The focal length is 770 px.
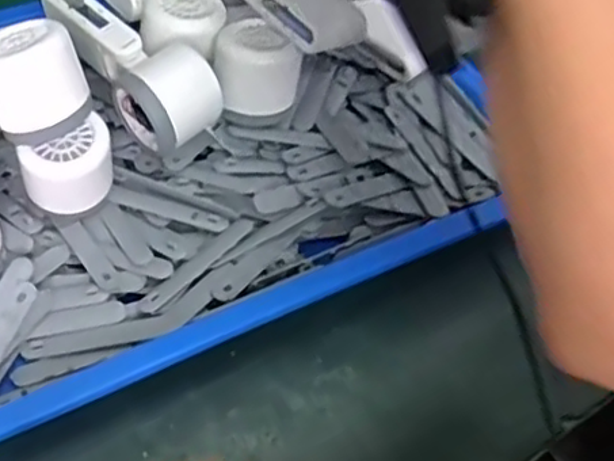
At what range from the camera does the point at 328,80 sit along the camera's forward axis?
0.61 m

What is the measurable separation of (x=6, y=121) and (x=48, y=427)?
0.18m

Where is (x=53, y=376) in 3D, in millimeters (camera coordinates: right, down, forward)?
(-143, 83, 416)

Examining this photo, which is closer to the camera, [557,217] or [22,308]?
[557,217]

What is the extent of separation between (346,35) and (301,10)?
0.109 ft

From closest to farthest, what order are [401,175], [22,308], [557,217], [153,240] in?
[557,217] < [22,308] < [153,240] < [401,175]

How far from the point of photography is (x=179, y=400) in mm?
437

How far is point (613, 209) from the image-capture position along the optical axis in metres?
0.34

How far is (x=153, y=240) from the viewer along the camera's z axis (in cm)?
48.0

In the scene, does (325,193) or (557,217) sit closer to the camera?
(557,217)

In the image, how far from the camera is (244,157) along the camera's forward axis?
0.54 metres

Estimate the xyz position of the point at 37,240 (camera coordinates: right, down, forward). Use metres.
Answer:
(-0.171, 0.005, 0.471)

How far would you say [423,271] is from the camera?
0.50 metres

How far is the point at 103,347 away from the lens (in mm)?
433

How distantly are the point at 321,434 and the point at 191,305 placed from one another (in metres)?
0.10

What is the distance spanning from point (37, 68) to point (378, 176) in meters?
0.24

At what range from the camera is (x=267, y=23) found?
544 millimetres

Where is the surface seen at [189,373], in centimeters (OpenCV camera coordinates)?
(-6.9, 8.5, 45.0)

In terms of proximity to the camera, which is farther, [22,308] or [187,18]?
[187,18]

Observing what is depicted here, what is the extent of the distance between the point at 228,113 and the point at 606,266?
0.28 meters

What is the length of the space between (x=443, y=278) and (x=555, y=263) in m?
0.15

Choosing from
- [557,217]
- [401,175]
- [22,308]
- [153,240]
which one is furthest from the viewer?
[401,175]

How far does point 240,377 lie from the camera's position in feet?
1.49
